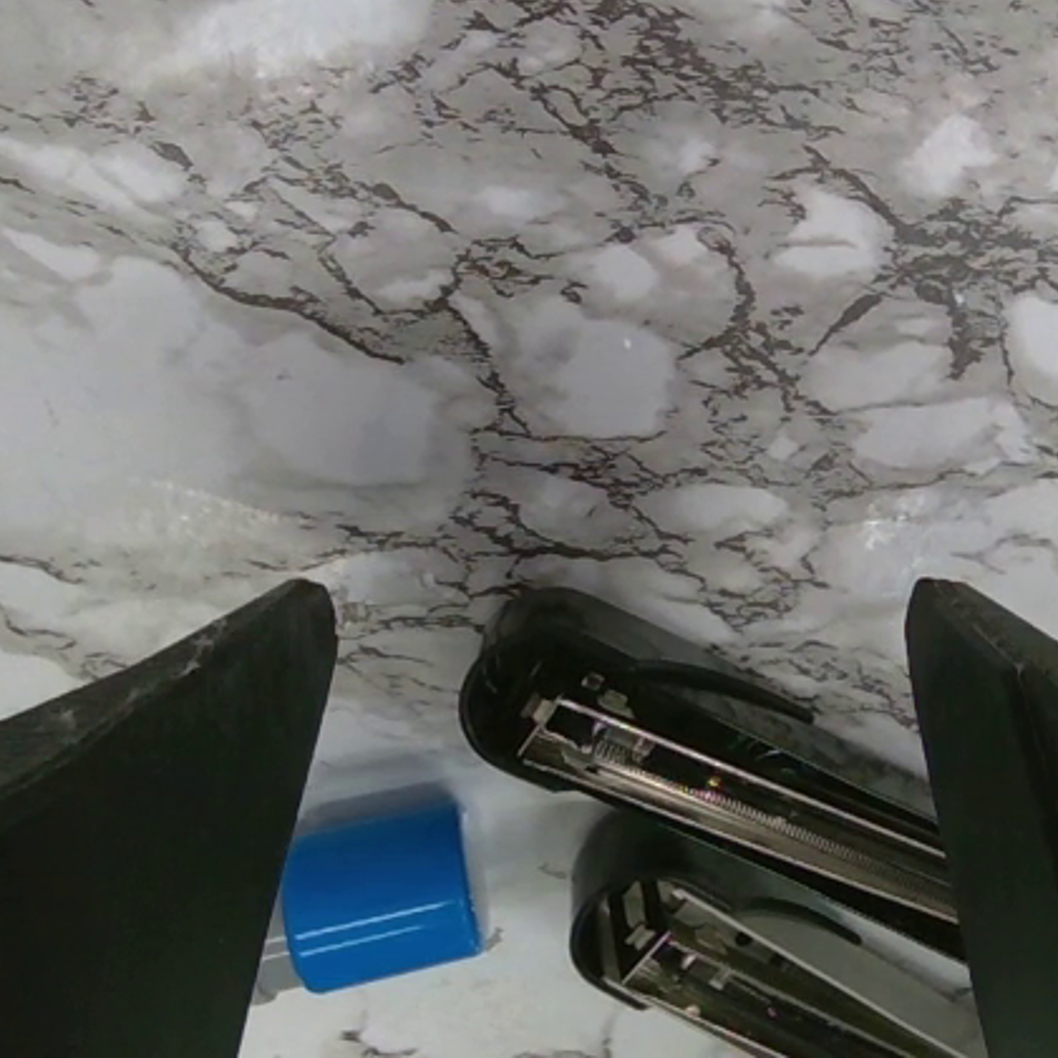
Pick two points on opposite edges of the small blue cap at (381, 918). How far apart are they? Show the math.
Actual size ≈ 2.7 cm
Edges: (359, 819), (394, 974)
Apparent size = √((394 - 359)² + (974 - 819)²) = 159 px
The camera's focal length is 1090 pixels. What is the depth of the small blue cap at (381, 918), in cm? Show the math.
Depth = focal length × actual size / apparent size = 1090 × 2.7 / 159 = 18.5 cm
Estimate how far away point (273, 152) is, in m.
0.168
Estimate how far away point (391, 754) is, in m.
0.203
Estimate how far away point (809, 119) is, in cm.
17.9
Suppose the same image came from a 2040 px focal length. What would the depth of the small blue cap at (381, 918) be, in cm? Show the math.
Depth = focal length × actual size / apparent size = 2040 × 2.7 / 159 = 34.6 cm
